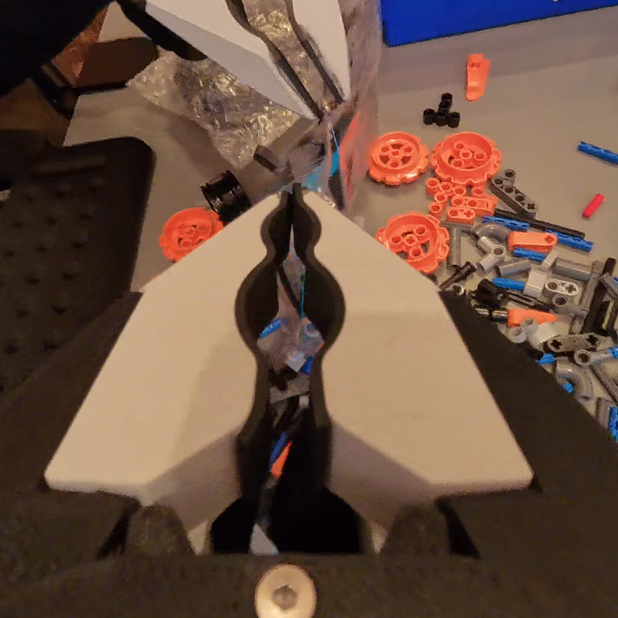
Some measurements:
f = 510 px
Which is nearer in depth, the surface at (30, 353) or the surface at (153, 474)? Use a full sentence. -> Of the surface at (30, 353) and the surface at (153, 474), nearest the camera position is the surface at (153, 474).
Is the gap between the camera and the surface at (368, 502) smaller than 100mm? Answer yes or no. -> Yes.
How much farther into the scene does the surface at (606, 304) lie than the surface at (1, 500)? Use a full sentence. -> Subtracting the depth of the surface at (1, 500) from that of the surface at (606, 304) gives 192mm.
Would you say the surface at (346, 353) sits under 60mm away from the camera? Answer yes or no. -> No.
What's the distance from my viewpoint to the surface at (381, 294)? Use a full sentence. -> The estimated depth of the surface at (381, 294) from the camera is 96mm.
